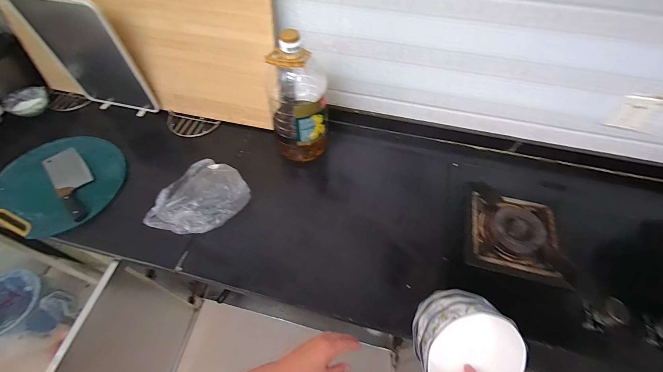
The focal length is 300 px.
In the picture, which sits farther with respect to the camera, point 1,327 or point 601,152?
point 1,327

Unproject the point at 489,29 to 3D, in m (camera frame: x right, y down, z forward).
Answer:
(0.352, -0.349, 0.665)

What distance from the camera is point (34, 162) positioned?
89.7 centimetres

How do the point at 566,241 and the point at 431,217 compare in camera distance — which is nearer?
the point at 431,217

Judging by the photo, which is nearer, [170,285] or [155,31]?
[155,31]

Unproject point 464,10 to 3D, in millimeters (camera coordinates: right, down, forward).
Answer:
(286, -379, 645)

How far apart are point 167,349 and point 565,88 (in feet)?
4.885

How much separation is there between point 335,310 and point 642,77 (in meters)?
0.880

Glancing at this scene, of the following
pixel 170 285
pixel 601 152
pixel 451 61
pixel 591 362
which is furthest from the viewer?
pixel 170 285

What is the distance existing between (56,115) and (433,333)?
131.6 cm

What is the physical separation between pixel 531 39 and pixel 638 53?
22.2 centimetres

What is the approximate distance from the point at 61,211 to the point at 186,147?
1.187 feet

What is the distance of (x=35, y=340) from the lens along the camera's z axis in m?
1.117

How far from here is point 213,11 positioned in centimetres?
85.6

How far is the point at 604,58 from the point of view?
2.194 ft

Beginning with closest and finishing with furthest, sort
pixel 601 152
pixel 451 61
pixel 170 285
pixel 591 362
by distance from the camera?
1. pixel 591 362
2. pixel 451 61
3. pixel 601 152
4. pixel 170 285

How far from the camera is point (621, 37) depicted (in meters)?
0.635

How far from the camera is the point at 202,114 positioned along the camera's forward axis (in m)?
1.015

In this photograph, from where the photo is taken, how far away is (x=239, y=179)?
0.760 m

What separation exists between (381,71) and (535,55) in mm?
357

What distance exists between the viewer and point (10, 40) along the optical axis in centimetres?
92.0

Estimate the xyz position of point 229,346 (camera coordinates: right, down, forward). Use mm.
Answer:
(-415, 654, 1213)

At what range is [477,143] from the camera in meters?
0.918
